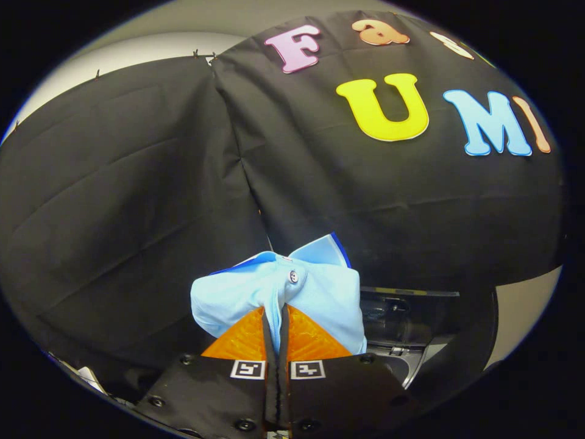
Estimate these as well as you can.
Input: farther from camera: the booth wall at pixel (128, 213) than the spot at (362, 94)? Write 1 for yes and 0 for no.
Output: 0
